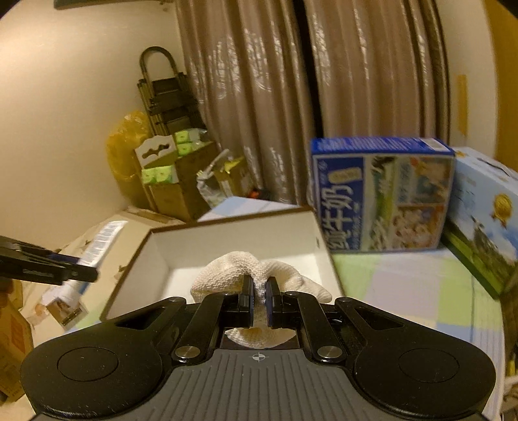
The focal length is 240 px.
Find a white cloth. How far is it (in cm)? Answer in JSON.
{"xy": [223, 274], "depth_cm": 13.7}
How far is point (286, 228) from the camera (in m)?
0.47
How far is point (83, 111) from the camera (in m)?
1.21
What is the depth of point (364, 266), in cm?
45.0
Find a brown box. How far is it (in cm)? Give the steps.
Pixel: (234, 178)
Edge pixels: (219, 185), (250, 174)
Span in the image = √((250 − 219)² + (185 − 174)²) = 33 px
Physical span ≈ 18.1 cm
Distance from the camera = focal length × physical span ÷ span in the image = 240 × 18.1 ÷ 33 = 131.6 cm
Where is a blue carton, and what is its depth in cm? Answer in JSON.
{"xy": [382, 192], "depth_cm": 39.6}
